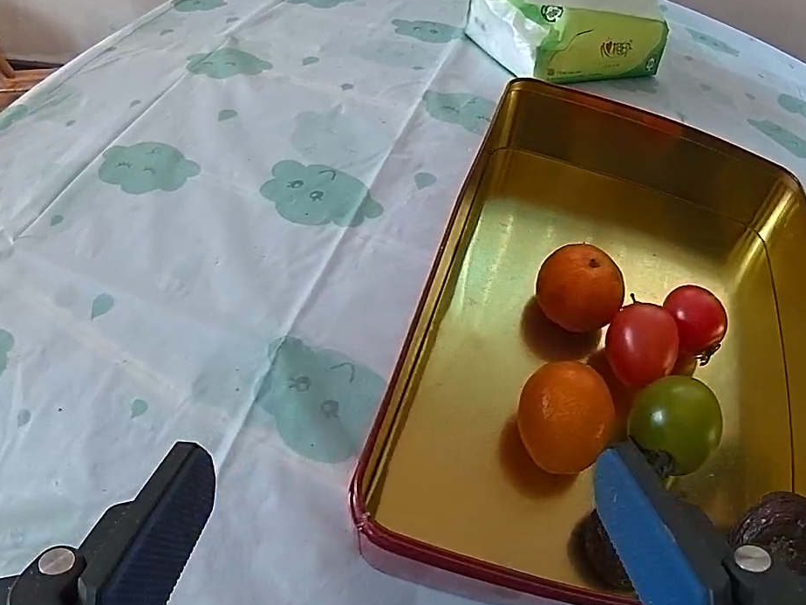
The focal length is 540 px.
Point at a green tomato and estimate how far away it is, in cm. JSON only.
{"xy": [677, 415], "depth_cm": 16.7}
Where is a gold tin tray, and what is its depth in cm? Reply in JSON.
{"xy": [454, 506], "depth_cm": 17.6}
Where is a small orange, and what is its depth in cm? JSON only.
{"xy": [580, 289], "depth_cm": 20.4}
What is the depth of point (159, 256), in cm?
23.7
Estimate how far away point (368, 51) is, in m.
0.367
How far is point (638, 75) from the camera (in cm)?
37.4
